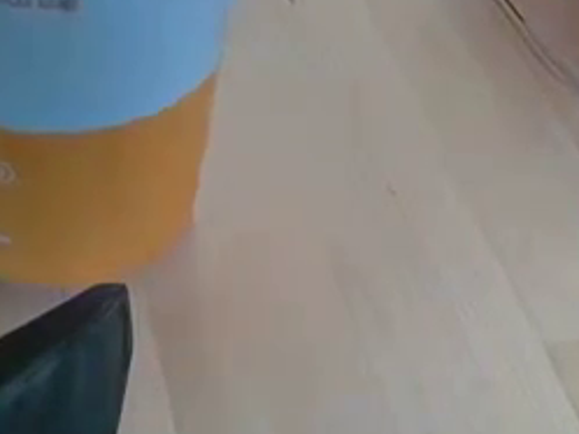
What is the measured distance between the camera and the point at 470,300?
0.193 meters

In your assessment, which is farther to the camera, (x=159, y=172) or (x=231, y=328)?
(x=231, y=328)

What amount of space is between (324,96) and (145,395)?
0.346ft

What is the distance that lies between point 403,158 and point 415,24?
6.2 centimetres

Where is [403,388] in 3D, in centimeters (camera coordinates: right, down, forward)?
(2.6, 4.0, 17.5)

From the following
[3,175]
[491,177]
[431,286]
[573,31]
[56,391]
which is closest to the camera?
[56,391]

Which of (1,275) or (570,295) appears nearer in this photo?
(1,275)

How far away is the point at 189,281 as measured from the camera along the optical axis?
0.589ft

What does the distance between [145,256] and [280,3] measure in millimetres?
109

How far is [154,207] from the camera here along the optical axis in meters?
0.160

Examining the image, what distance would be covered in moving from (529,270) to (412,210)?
35 mm

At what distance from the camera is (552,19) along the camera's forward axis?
27.0 centimetres

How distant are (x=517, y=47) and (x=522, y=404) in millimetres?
132

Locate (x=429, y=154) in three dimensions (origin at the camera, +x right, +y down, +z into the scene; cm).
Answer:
(4.1, -1.8, 22.0)

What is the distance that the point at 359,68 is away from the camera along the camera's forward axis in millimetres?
235

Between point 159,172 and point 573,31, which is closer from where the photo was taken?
point 159,172

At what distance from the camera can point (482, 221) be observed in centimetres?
20.9

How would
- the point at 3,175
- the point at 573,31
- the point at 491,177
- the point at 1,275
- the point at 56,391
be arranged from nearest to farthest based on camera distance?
the point at 56,391, the point at 3,175, the point at 1,275, the point at 491,177, the point at 573,31

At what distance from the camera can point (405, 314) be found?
18.7cm

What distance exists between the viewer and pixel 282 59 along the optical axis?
230mm

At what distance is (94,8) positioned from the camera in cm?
10.7

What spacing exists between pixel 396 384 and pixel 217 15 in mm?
94

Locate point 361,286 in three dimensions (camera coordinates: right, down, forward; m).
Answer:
(0.018, 0.017, 0.189)
